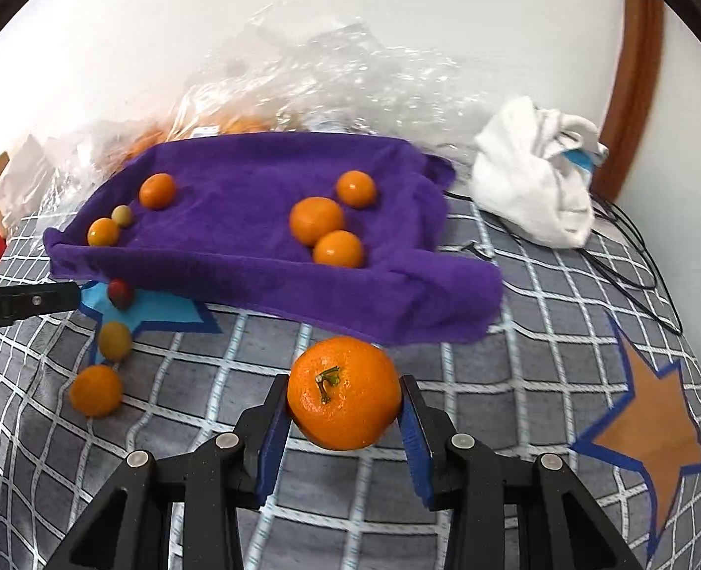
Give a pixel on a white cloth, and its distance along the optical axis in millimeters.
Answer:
(538,181), 209 millimeters

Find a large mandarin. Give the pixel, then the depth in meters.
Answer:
(344, 392), 0.093 meters

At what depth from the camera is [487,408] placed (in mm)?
145

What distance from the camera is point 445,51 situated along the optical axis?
0.34m

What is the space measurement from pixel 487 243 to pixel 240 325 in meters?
0.20

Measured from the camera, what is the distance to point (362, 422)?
9.1cm

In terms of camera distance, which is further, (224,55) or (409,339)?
(224,55)

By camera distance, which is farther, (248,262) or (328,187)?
(328,187)

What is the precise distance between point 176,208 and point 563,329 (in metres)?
0.35

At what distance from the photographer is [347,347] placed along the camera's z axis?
106mm

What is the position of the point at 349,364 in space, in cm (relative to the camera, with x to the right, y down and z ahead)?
(0.0, 2.7, 10.0)

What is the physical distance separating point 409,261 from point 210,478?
0.14m

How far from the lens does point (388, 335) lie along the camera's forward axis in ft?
0.57

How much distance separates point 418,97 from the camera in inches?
13.46

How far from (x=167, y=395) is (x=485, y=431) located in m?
0.18

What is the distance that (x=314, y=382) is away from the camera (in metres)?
0.10

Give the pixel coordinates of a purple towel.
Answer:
(250, 255)

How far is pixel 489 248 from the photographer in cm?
22.4

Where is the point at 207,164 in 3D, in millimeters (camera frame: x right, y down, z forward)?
(-171, -148, 320)

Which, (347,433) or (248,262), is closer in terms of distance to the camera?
(347,433)
